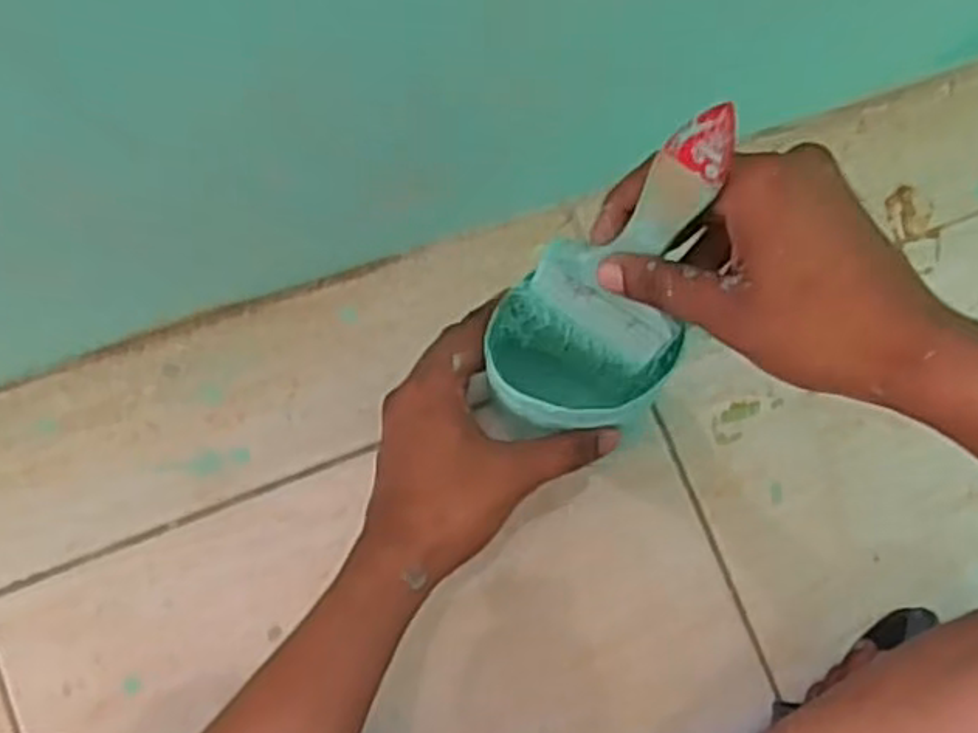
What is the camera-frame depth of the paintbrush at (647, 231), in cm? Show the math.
Edge pixels: (736, 112), (559, 318)
Real size parallel to the image plane ≈ 11.0 cm
Size in the image = √((736 - 559)² + (318 - 112)²) = 272 px
Focal length ≈ 970 px
Depth = focal length · real size / size in the image = 970 · 11.0 / 272 = 39.2 cm
